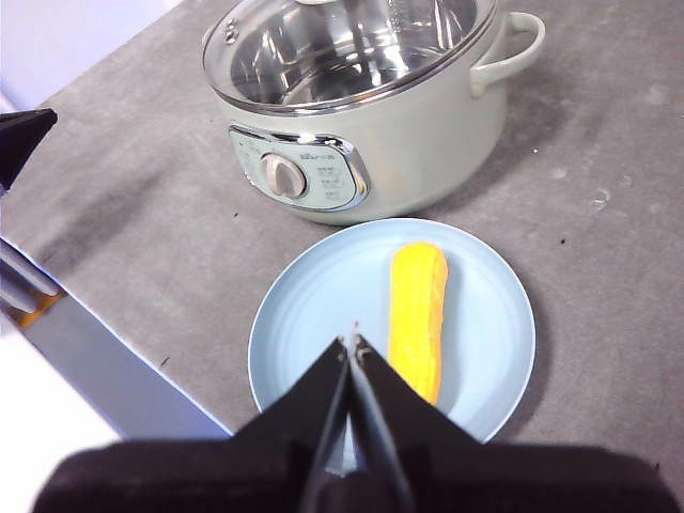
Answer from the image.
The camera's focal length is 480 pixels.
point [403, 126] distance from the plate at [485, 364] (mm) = 170
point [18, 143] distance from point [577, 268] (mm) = 465
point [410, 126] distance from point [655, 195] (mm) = 200
